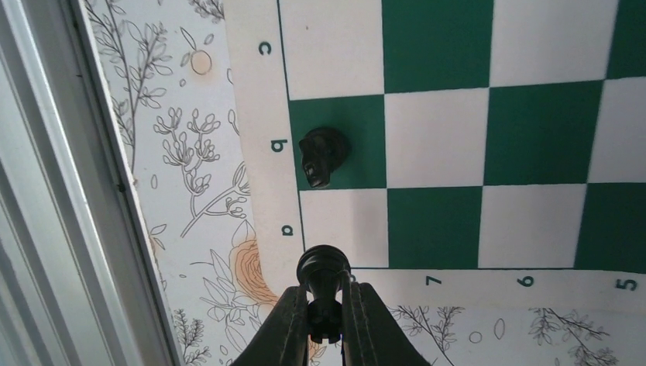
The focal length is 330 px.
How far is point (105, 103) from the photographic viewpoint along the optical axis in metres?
0.157

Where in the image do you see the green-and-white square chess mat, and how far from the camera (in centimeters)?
[435,43], 11.6 centimeters

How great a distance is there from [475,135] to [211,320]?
0.154 meters

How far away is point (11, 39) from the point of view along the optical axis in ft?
0.451

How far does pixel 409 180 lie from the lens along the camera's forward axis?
13.3cm

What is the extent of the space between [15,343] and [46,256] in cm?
6.9

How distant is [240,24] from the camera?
12.4 centimetres

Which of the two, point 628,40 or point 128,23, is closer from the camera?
point 628,40

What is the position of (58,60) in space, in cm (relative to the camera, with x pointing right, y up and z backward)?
(-11.5, 5.3, -14.3)

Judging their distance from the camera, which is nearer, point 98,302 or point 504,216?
point 504,216

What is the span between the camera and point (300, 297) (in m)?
0.083

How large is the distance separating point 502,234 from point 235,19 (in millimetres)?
134

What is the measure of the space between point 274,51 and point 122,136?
0.079m

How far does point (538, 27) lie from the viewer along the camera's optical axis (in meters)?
0.110

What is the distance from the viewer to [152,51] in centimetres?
13.4

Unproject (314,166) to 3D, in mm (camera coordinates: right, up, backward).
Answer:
(-3, 5, -105)

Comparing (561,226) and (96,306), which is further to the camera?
(96,306)

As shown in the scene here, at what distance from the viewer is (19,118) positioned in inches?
5.80
